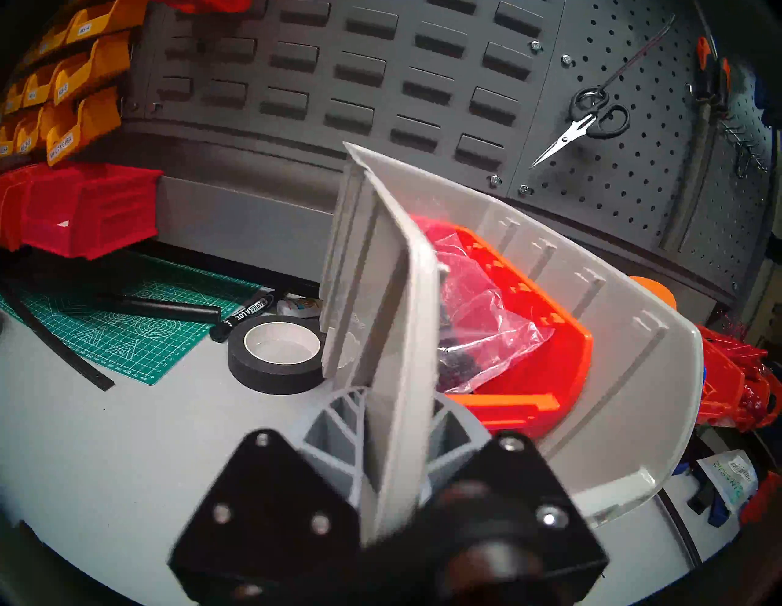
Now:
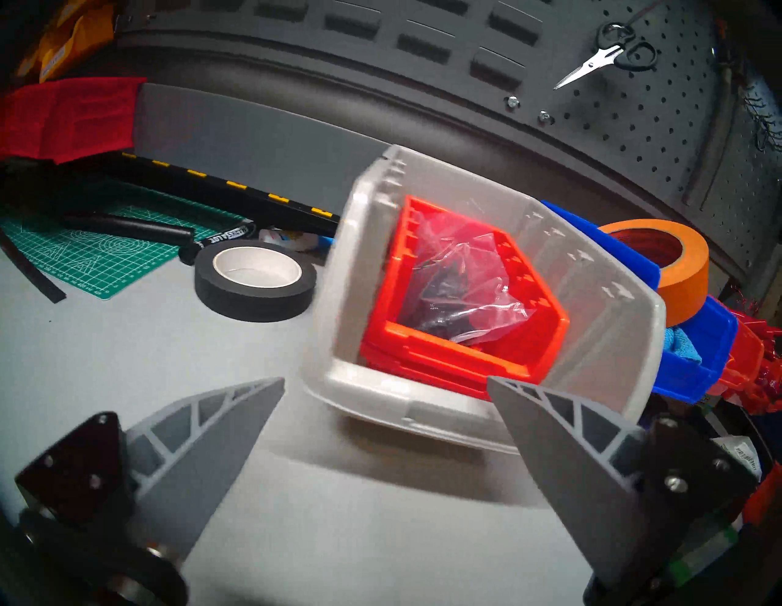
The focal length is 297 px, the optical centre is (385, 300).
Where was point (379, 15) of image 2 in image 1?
[373, 112]
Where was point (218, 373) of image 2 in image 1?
hidden
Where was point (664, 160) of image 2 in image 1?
[640, 210]
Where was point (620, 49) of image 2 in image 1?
[592, 118]
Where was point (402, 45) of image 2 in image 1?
[394, 138]
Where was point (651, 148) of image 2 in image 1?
[627, 201]
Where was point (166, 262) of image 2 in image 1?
[199, 342]
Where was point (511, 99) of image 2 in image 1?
[493, 178]
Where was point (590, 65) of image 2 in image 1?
[564, 140]
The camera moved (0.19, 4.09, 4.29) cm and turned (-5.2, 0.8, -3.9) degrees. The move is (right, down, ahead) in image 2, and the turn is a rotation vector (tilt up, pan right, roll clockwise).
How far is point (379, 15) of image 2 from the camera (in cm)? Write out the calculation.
Same point in image 1: (373, 112)
Lens distortion: too large to triangulate
Estimated depth ≈ 23.7 cm
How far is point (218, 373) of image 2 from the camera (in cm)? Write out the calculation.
Same point in image 1: hidden, so can't triangulate
Estimated depth ≈ 19.0 cm
